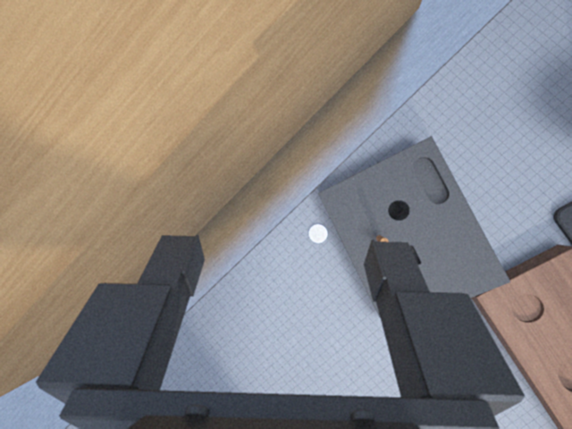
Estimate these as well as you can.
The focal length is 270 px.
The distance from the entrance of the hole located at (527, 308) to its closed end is 4 mm.
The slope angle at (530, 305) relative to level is 0 degrees.
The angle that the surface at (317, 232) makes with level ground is 0 degrees.
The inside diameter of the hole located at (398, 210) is 21 mm.
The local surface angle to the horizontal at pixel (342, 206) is 0 degrees.
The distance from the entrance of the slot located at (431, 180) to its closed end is 7 mm.
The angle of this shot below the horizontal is 79 degrees.
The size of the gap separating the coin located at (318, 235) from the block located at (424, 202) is 11 mm.
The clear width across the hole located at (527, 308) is 28 mm.
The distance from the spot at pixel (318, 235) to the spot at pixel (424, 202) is 115 mm.
